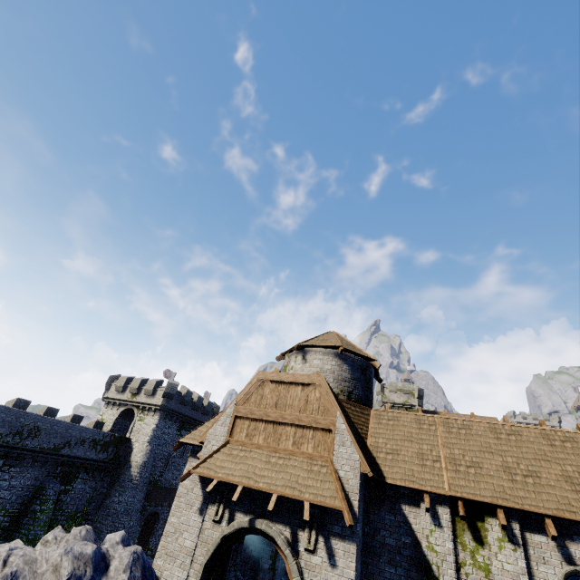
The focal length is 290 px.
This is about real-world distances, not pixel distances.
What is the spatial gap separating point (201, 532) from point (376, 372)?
12.0 metres

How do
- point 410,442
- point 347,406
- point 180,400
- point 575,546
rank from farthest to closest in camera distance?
1. point 180,400
2. point 347,406
3. point 410,442
4. point 575,546

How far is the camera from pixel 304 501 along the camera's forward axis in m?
9.12

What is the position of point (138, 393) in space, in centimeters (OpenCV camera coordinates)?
(-1912, 1307, 3653)

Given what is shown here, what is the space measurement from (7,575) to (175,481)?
105ft

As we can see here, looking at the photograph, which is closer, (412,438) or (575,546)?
(575,546)

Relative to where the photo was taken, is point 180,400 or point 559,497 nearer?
point 559,497

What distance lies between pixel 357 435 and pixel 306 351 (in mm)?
5168

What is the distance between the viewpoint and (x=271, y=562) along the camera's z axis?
15617mm

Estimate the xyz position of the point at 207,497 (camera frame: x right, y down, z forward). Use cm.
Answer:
(-305, 774, 1080)

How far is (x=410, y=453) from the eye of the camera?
1230cm

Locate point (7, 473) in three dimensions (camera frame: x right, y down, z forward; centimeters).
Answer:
(-2294, 1491, 2356)

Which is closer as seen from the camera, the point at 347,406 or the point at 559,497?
the point at 559,497

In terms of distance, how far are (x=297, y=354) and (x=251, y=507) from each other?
811 cm

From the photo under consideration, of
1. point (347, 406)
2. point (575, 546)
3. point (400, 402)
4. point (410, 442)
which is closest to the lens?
point (575, 546)

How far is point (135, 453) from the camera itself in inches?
1261

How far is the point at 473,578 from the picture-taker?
958cm

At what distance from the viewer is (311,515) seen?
372 inches

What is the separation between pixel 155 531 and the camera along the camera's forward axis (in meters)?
33.1

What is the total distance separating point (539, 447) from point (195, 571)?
13644 millimetres

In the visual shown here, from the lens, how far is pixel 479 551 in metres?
9.88

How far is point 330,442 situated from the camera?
10625 millimetres

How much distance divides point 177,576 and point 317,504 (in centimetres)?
530
